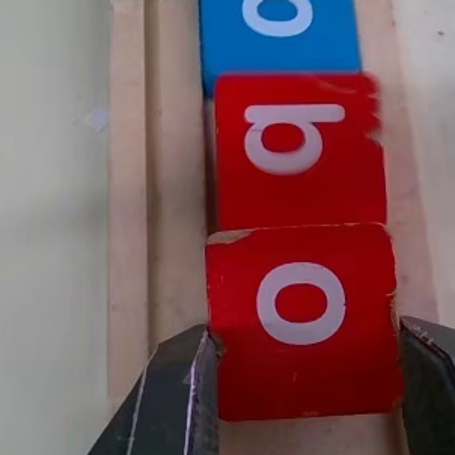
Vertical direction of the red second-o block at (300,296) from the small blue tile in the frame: down
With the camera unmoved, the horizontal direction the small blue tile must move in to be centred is left.
